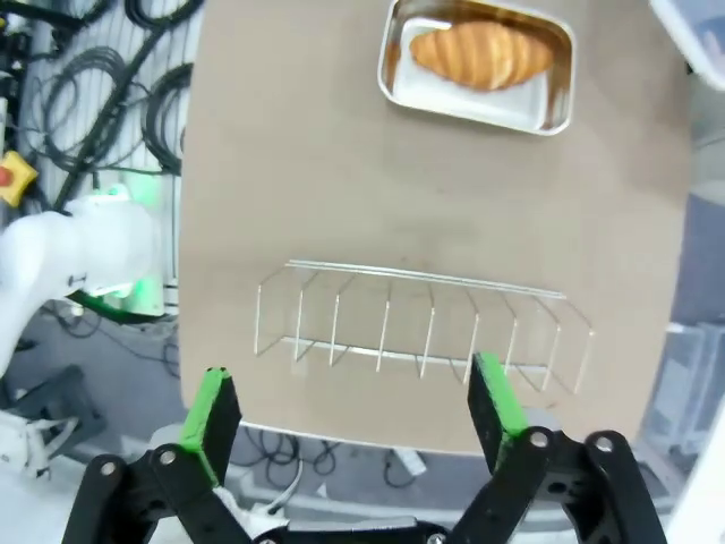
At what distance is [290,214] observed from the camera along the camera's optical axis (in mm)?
428

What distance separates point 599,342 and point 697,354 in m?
1.17

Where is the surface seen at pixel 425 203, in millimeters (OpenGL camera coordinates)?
(64, 79, -411)

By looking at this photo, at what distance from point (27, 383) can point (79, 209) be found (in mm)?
1880

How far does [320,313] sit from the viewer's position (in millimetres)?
442

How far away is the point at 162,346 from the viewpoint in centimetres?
145.5

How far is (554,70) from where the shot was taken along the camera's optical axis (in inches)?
13.99

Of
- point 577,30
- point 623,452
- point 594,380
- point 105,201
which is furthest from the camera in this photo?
point 105,201

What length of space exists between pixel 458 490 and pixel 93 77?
1688 mm

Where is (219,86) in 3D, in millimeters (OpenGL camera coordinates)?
(-162, 219, -412)

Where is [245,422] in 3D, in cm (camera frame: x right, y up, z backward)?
(-14.5, -17.4, -47.7)

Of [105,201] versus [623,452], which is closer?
[623,452]

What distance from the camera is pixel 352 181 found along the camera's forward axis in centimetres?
41.5

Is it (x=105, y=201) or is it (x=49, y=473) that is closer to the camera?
(x=105, y=201)

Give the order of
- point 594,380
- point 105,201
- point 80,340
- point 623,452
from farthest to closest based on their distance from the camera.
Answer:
point 80,340, point 105,201, point 594,380, point 623,452

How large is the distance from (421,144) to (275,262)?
0.20 metres

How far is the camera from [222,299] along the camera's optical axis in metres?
0.45

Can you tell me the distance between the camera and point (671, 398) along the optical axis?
3.927 ft

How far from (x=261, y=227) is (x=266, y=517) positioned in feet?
4.54

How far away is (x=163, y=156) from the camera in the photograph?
566 millimetres

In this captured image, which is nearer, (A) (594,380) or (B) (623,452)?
(B) (623,452)

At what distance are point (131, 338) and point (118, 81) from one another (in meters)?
1.21

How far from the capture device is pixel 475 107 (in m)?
0.39
